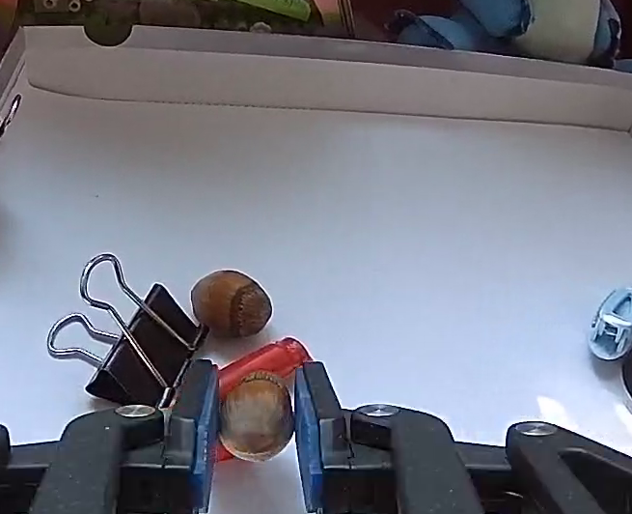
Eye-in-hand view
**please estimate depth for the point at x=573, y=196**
11.5 inches

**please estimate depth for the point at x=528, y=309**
9.4 inches

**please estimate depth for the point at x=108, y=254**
8.8 inches

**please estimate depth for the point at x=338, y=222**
10.0 inches

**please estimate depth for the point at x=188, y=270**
8.9 inches

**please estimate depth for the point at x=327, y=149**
11.3 inches

